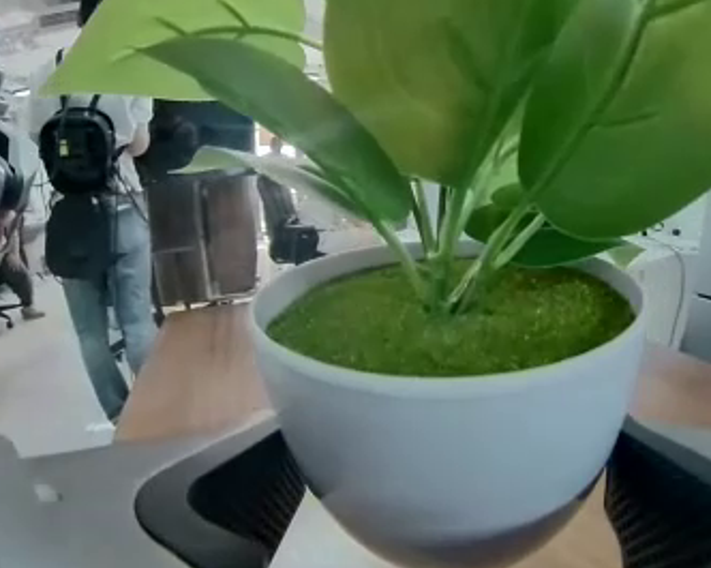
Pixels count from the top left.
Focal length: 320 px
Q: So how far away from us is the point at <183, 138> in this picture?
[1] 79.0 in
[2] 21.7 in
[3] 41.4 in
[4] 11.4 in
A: 1
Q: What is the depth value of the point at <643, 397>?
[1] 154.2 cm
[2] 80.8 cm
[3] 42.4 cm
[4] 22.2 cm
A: 4
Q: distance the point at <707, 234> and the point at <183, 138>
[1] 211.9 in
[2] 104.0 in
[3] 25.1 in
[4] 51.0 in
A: 2
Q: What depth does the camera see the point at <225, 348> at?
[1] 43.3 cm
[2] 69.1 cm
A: 1
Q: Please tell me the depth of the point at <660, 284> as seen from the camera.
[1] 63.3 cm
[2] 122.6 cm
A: 1
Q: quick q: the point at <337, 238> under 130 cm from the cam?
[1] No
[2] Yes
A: 1
